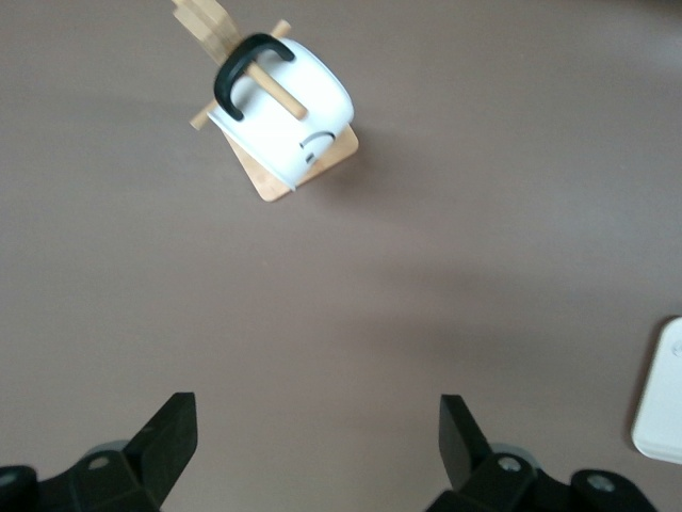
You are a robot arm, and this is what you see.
(1) In the actual world, point <28, 133> is how far from point <465, 445>? I need it in cm.
Solution: approx. 74.3 centimetres
(2) What's the z-distance of point <207, 125> from the camera? I need it in cm.
Solution: approx. 60.1 centimetres
(3) How far from the camera would you say point <28, 133> is? I need it in cm.
Solution: approx. 60.7 centimetres
(4) Depth estimate for point <321, 219>, please. I need it in cm.
Solution: approx. 61.0 centimetres
(5) Give me the depth of point <465, 445>. I need it in cm.
Solution: approx. 11.6 centimetres
(6) camera to point <618, 298> distance pls
I need it in cm.
Solution: approx. 61.1 centimetres
(7) How far is point <383, 44> from me, looking through this camera? I need it in cm.
Solution: approx. 58.3 centimetres
(8) what depth is point <277, 248> at
I need it in cm.
Solution: approx. 61.6 centimetres
